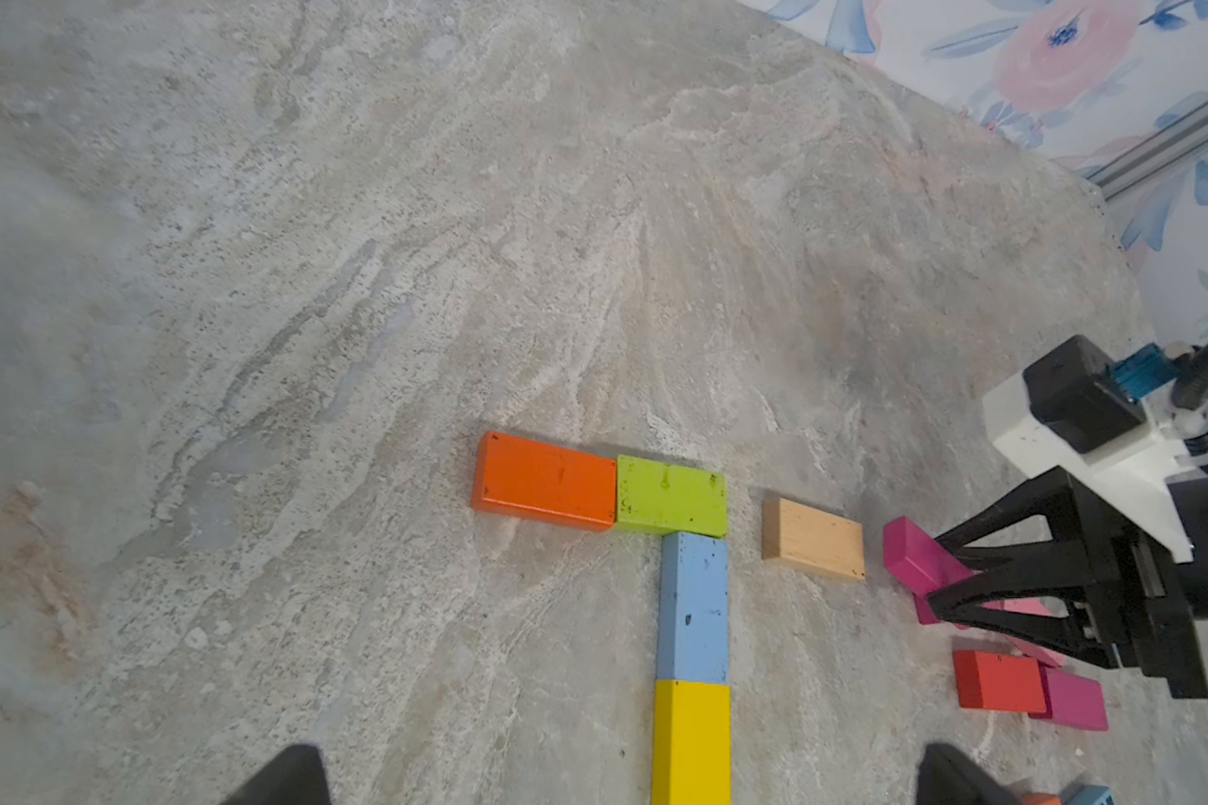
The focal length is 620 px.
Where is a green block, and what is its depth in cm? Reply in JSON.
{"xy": [670, 500], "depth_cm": 28.6}
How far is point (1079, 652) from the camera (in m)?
0.30
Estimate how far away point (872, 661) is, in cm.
33.3
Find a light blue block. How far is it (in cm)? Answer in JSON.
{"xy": [695, 557], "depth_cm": 28.3}
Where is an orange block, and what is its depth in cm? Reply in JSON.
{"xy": [554, 484], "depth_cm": 26.1}
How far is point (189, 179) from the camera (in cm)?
24.6
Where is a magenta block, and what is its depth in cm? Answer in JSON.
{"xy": [1071, 696], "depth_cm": 37.9}
